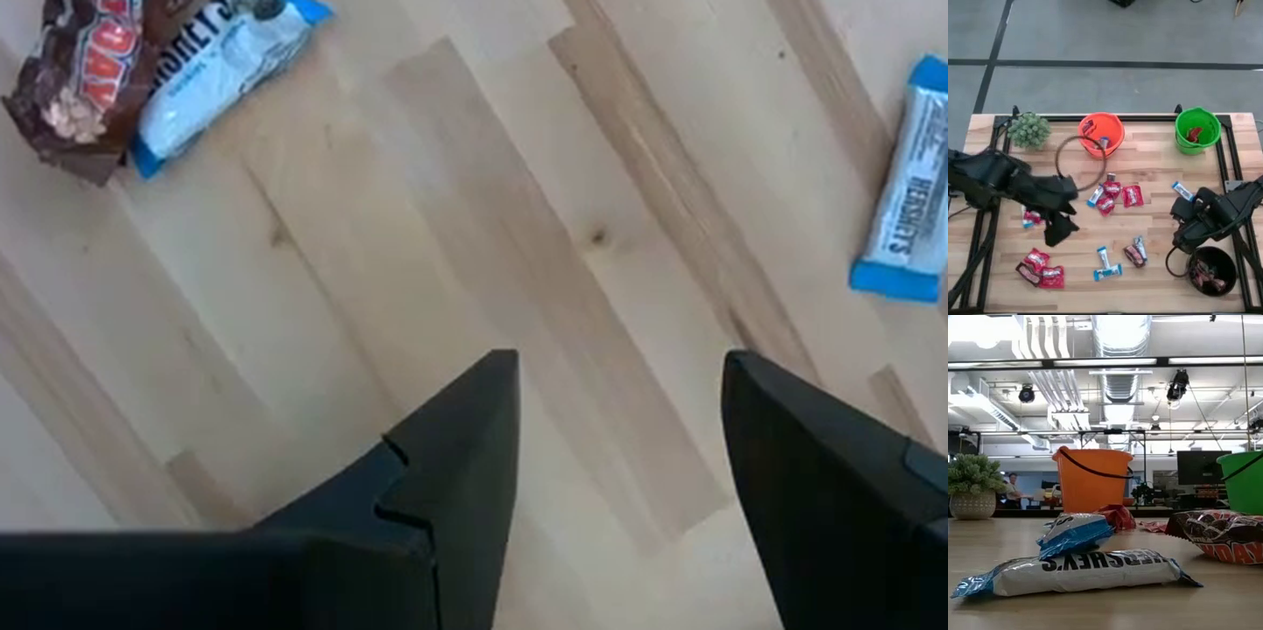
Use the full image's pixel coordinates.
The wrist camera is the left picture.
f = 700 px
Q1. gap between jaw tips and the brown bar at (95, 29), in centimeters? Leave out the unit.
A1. 22.0

